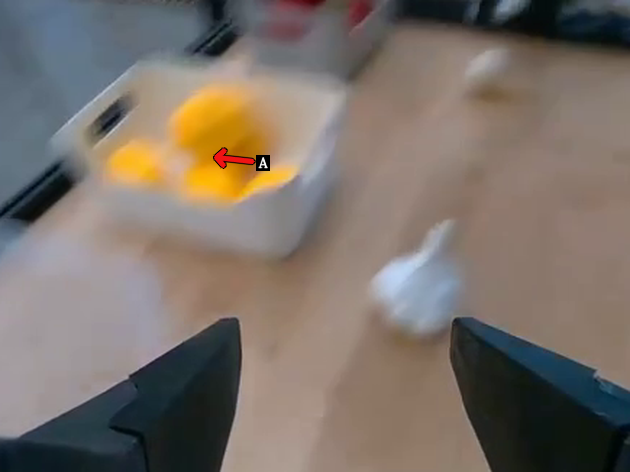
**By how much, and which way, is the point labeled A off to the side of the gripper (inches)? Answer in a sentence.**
Measured sideways from the fingers, the position of the point labeled A is 3.1 inches to the left.

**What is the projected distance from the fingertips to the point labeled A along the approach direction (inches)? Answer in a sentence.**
To be level with the point labeled A, the gripper must still advance 11.0 inches.

